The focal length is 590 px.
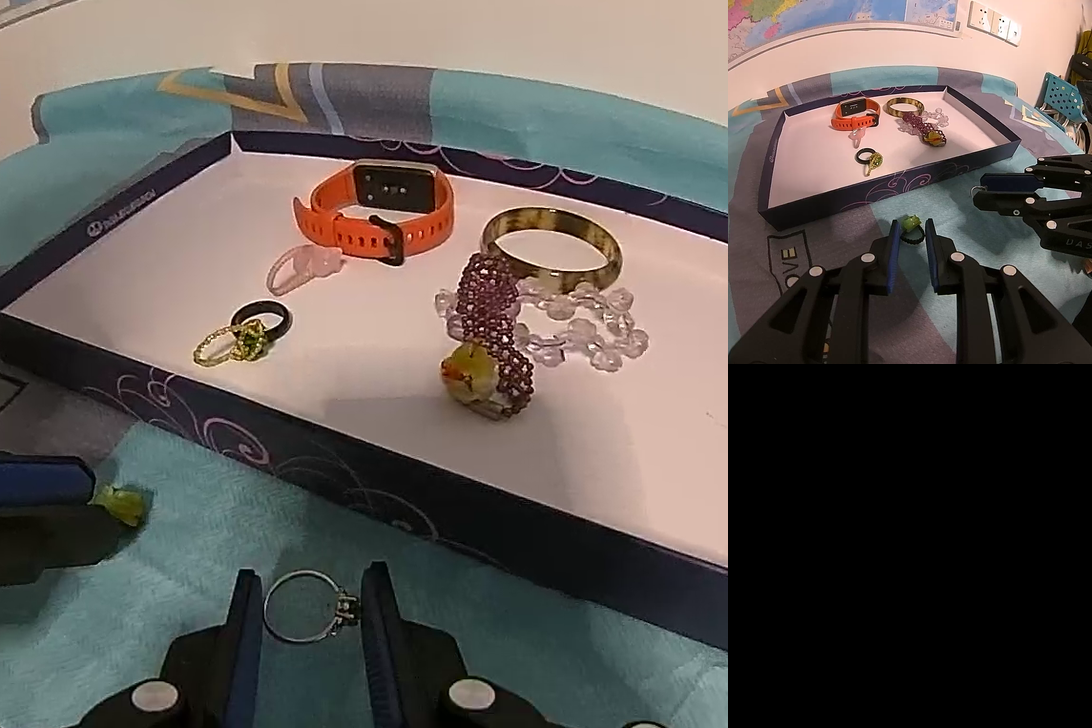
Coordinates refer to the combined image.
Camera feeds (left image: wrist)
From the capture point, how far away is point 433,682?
0.263 ft

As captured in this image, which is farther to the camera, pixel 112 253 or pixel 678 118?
pixel 678 118

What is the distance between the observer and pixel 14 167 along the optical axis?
17.66 inches

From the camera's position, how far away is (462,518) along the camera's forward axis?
0.13m

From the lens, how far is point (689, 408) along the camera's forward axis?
6.93 inches

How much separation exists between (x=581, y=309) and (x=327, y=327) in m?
0.10

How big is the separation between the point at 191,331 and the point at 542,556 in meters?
0.15

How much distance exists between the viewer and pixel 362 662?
0.12 meters

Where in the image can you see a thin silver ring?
(307, 608)

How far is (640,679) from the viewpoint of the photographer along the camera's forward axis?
11.2 centimetres

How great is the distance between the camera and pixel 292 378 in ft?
0.64

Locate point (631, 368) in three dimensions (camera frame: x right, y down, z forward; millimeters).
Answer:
(94, -1, 191)

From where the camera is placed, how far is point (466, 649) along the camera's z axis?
12.3cm

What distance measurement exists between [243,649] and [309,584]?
53 mm

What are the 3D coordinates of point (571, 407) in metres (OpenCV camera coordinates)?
(0.066, 0.012, 0.179)

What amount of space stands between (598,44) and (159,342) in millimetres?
306

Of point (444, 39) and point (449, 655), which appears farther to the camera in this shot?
point (444, 39)

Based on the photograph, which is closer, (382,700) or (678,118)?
(382,700)
